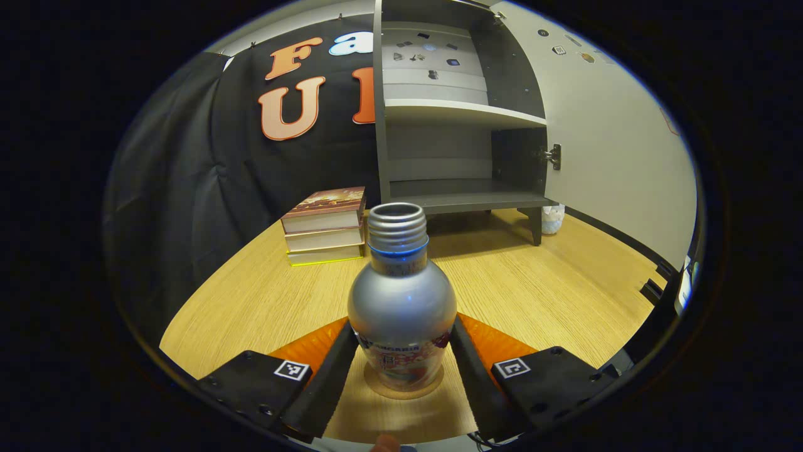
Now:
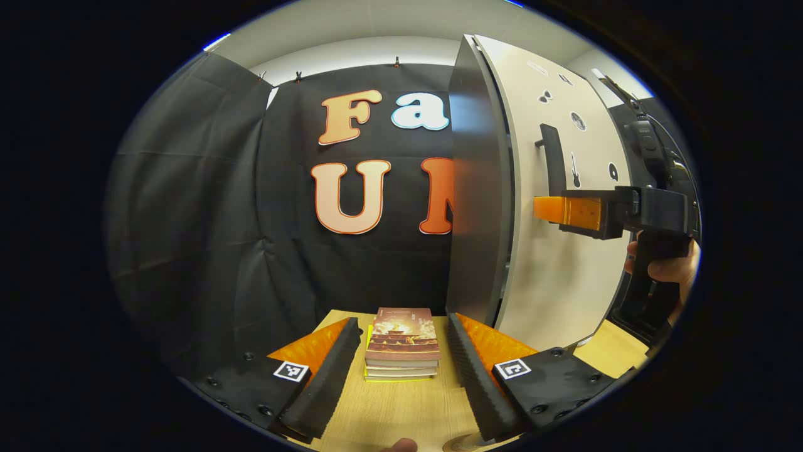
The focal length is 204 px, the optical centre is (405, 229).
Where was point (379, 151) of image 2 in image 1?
[317, 73]
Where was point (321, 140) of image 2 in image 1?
[267, 77]
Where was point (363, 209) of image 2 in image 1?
[302, 114]
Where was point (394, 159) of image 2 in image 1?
[329, 74]
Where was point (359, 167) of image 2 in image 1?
[298, 85]
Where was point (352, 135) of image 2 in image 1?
[294, 67]
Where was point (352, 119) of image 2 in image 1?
[295, 58]
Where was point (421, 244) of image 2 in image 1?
[354, 134]
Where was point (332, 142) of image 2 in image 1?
[276, 75]
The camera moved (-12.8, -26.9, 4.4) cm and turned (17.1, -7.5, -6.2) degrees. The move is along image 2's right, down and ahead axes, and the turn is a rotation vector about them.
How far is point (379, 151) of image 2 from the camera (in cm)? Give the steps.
Match in image 1: (317, 73)
Lens distortion: too large to triangulate
Depth ≈ 76.5 cm
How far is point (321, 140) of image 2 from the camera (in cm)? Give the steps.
Match in image 1: (267, 77)
Lens distortion: too large to triangulate
Depth ≈ 75.9 cm
